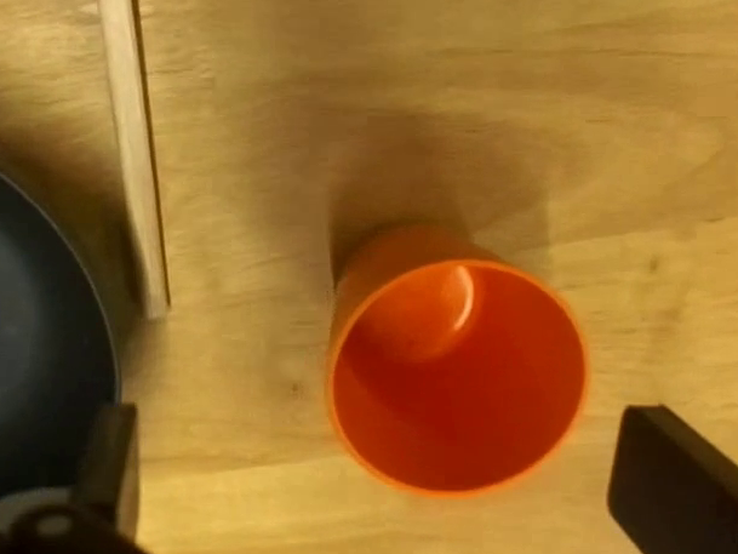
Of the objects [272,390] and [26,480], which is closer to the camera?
[26,480]

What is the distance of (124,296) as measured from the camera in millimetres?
340

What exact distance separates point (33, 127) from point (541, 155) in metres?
0.186

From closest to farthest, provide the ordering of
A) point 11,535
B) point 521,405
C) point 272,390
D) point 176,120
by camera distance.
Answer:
point 11,535 → point 521,405 → point 176,120 → point 272,390

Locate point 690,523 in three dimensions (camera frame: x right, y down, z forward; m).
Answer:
(0.048, 0.038, 0.144)

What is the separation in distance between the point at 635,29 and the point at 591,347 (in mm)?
118

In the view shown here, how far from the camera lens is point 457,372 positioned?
0.329m

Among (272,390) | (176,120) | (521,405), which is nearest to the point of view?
(521,405)

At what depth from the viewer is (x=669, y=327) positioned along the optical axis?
1.215ft

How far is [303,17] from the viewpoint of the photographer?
1.041ft

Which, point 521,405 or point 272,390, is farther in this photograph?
point 272,390

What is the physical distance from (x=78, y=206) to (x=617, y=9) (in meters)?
0.202

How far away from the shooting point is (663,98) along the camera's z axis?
34.3cm

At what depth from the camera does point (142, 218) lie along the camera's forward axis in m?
0.326

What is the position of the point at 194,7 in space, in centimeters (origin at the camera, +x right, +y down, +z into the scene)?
(-6.1, -9.4, 31.2)

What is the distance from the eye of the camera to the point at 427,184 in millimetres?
341

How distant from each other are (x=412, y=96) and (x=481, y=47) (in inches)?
1.10

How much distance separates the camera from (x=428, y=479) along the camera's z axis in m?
0.274

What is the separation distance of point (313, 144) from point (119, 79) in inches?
2.90

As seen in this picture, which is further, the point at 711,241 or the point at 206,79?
the point at 711,241

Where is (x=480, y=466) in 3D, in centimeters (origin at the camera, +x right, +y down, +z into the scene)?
(3.3, 5.8, 27.8)

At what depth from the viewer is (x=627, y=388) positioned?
0.376m

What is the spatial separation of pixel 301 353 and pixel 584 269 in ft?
0.369
